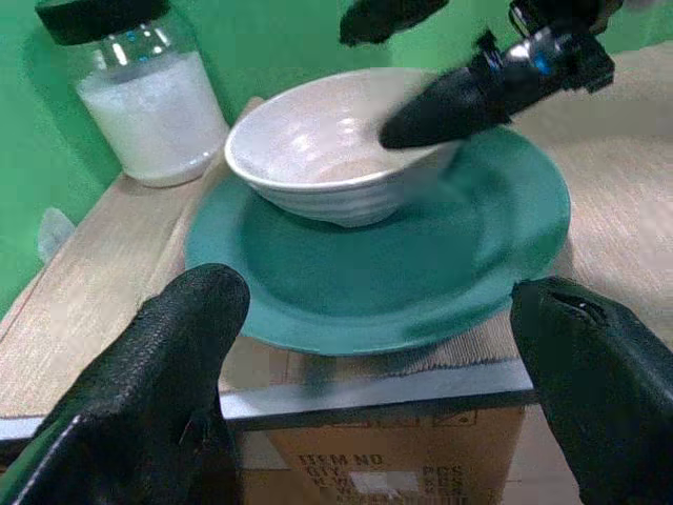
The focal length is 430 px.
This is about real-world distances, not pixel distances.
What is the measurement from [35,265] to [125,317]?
10.7cm

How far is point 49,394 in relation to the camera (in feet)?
0.76

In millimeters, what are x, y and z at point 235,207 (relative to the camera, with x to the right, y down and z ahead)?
(-70, -31, 286)

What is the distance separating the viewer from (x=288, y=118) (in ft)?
0.99

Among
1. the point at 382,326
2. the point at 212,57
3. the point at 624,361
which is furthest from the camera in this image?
the point at 212,57

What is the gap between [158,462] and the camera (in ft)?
0.21

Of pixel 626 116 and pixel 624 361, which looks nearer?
pixel 624 361

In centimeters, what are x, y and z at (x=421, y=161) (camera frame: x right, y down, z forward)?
(4.0, -4.6, 21.3)

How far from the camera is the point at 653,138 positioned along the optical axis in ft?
0.95

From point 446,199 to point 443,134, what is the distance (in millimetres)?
110

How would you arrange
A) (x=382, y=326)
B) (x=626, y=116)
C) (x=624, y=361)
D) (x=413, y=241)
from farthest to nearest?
(x=626, y=116) → (x=413, y=241) → (x=382, y=326) → (x=624, y=361)

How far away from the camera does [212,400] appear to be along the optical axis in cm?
8.5

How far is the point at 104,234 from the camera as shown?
1.080ft

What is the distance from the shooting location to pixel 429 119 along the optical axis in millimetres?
155

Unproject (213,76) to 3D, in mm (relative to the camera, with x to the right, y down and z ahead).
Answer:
(-120, -170, 405)

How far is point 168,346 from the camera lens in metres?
0.07

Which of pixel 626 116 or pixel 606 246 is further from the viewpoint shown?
pixel 626 116

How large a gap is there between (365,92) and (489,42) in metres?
0.18

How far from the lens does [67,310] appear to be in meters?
0.28

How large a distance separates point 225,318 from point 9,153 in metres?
0.30

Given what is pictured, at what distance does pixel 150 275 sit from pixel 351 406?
0.17 metres

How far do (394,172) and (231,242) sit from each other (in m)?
0.11

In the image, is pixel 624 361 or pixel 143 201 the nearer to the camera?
pixel 624 361
